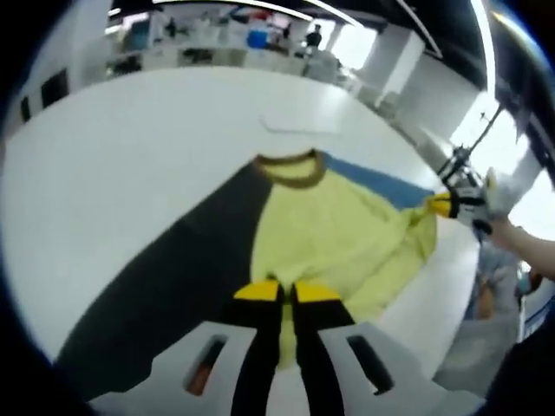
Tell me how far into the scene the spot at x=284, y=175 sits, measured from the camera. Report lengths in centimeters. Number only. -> 27.3
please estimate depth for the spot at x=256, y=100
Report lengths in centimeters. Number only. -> 44.3
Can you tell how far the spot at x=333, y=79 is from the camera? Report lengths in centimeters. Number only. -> 174.8
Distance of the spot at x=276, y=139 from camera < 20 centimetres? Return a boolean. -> False
